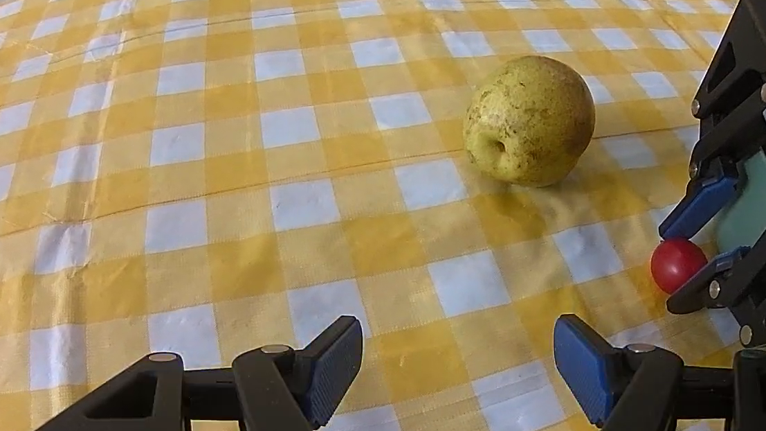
If you covered the half of the photo that does show the yellow-green pear seen at (529, 120), which half would stay visible, left or right? left
If the tomato seen at (677, 264) were nudged slightly to the left from the camera's view, would the tomato seen at (677, 264) and the yellow-green pear seen at (529, 120) end up closer together or further apart? closer together
If the camera were level and pointing due south, would the tomato seen at (677, 264) be toward the east or west? west
